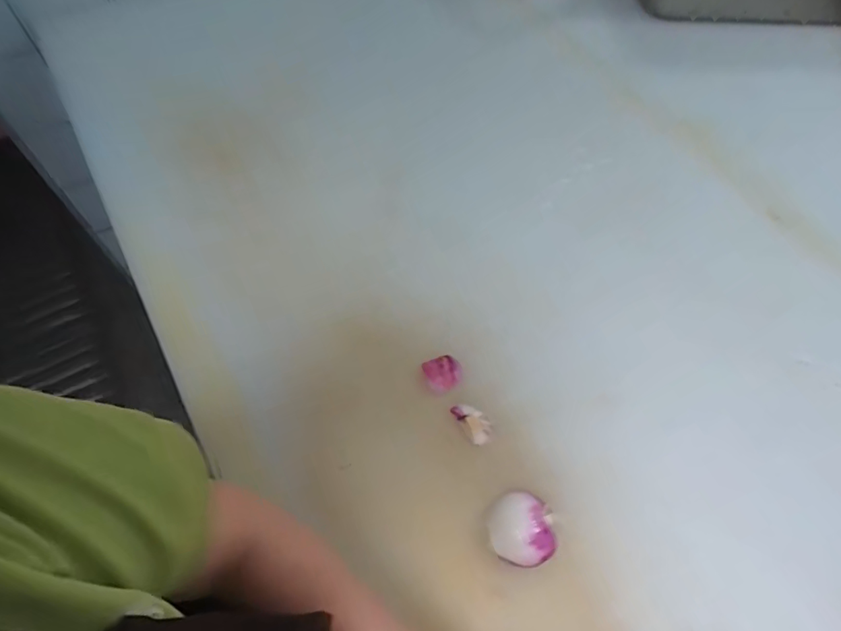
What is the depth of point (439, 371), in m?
0.567
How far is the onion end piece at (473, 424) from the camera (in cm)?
54.6
